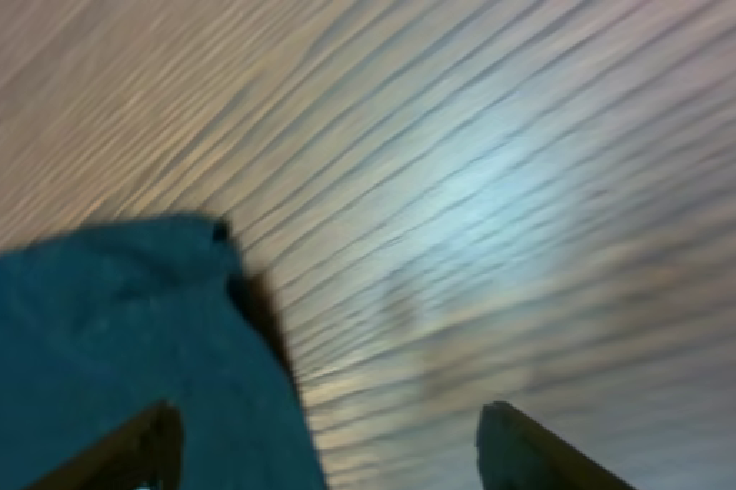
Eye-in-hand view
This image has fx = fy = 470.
Measured from the fingertips, the dark fabric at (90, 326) is 0.182 m away.
